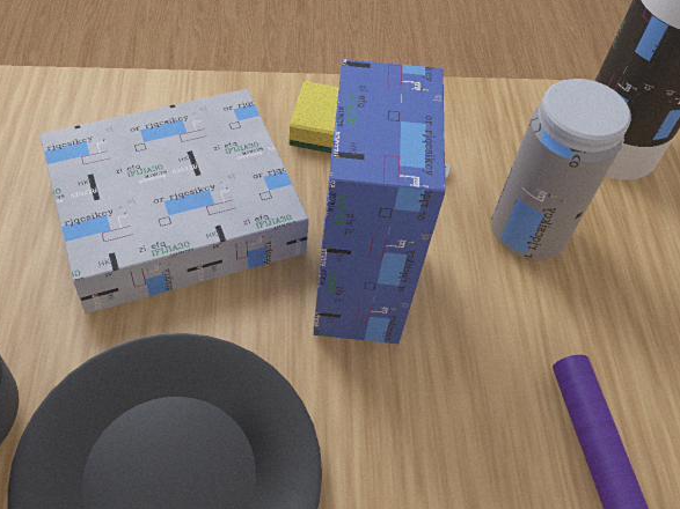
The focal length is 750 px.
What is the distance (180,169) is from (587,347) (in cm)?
32.4

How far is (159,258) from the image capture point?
1.670 ft

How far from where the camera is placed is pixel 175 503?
1.490 feet

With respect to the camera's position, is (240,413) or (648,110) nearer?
(240,413)

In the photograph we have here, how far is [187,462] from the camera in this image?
470 millimetres

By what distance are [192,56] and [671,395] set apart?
5.677 ft

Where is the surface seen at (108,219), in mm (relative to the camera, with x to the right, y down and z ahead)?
(-164, -25, 524)

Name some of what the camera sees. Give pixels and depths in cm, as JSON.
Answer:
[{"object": "box", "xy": [380, 198], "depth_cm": 40.7}, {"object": "jar", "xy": [560, 167], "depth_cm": 50.1}]

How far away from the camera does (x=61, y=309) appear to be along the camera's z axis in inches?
20.81

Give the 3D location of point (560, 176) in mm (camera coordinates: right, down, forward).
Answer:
(145, -52, 507)

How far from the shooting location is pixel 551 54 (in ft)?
6.99

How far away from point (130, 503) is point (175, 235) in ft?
0.59

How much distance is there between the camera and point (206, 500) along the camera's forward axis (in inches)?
18.00

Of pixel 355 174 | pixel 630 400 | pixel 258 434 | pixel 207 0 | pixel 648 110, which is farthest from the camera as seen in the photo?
pixel 207 0

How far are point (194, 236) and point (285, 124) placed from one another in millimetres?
175

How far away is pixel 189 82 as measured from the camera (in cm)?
67.4

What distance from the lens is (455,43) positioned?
6.984ft

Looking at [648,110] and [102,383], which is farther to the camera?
[648,110]
